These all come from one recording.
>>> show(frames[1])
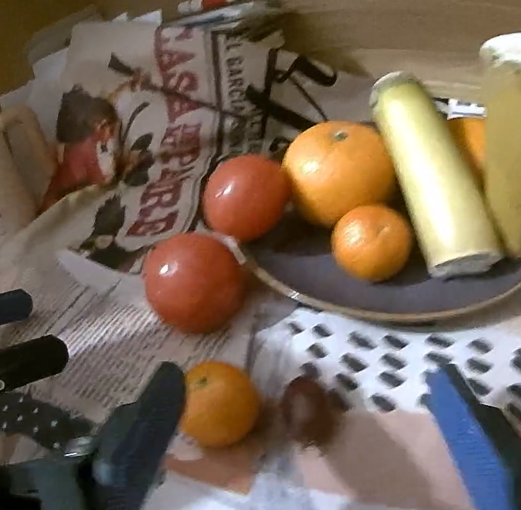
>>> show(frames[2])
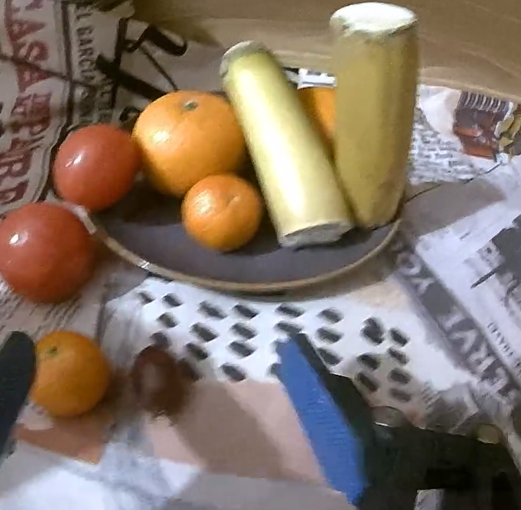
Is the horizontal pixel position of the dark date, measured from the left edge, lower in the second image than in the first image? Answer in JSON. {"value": "yes"}
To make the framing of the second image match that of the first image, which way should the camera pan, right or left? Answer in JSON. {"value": "left"}
